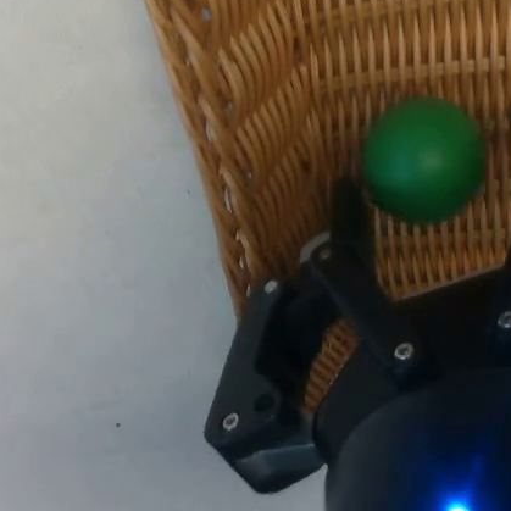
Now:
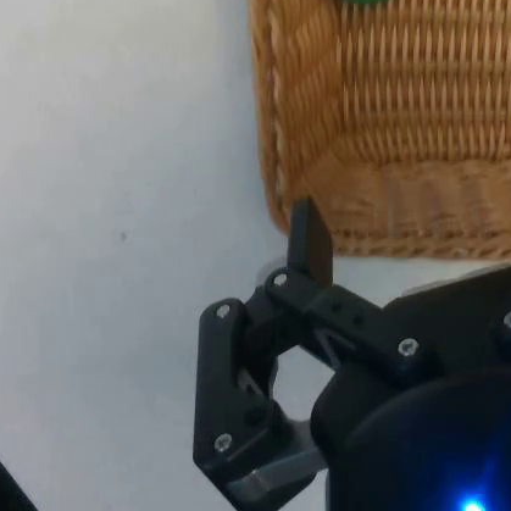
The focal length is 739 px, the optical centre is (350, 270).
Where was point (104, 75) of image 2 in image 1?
[72, 275]
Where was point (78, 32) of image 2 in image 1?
[38, 237]
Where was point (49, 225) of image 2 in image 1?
[36, 420]
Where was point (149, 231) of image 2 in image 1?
[144, 416]
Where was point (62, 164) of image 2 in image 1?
[41, 363]
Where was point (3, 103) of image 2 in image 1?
out of view
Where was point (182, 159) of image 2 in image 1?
[170, 346]
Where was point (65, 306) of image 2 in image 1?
[65, 494]
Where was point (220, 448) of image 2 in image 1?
moved
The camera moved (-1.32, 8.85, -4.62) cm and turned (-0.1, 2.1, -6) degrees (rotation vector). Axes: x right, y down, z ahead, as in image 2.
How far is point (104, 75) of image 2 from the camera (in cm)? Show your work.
Match in image 1: (72, 275)
Lens distortion: small
With the camera's turn undone = (72, 275) rotated by (0.1, -2.1, 6) degrees = (42, 243)
Disparity in y = 243 − 75 = 168 px
Pixels from centre = 243 − 270 = -27 px
Depth = (focal length × move down − pixels from centre × move ahead) ÷ disparity = (739 × 8.85 − (-27) × (-4.62)) ÷ 168 = (6540.15 − 124.74) ÷ 168 = 6415.41 ÷ 168 = 38.2 cm
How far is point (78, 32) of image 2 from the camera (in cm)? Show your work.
Match in image 1: (38, 237)
Lens distortion: small
With the camera's turn undone = (38, 237) rotated by (0.1, -2.1, 6) degrees = (11, 201)
Disparity in y = 201 − 32 = 169 px
Pixels from centre = 201 − 270 = -69 px
Depth = (focal length × move down − pixels from centre × move ahead) ÷ disparity = (739 × 8.85 − (-69) × (-4.62)) ÷ 169 = (6540.15 − 318.78) ÷ 169 = 6221.37 ÷ 169 = 36.8 cm
